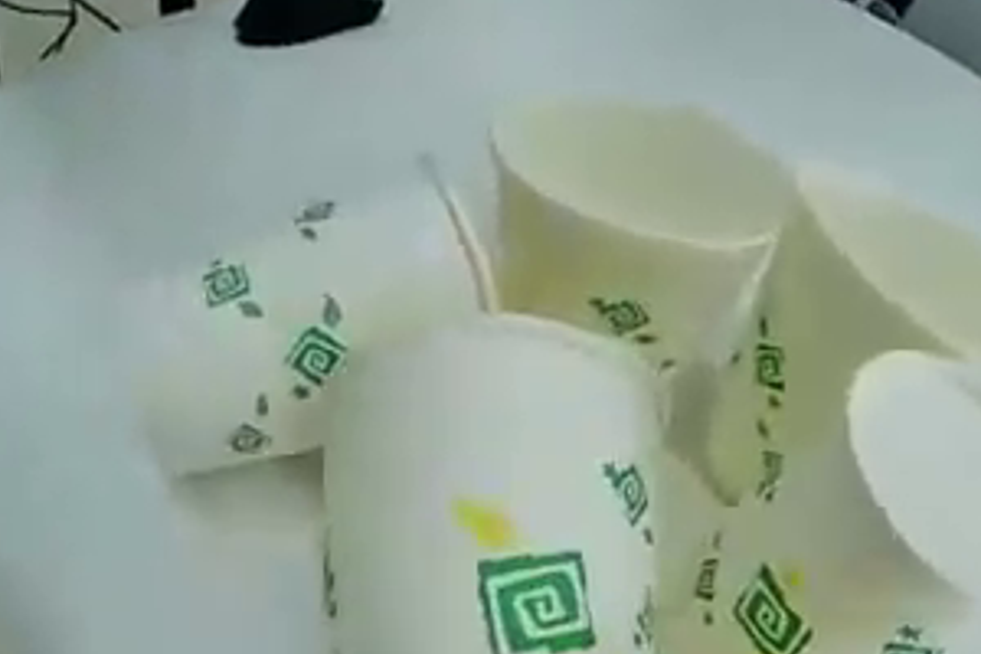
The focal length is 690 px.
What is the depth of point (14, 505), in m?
0.164
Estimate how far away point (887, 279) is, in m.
0.123
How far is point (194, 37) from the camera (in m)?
0.386
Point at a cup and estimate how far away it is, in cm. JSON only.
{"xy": [488, 439], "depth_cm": 10.2}
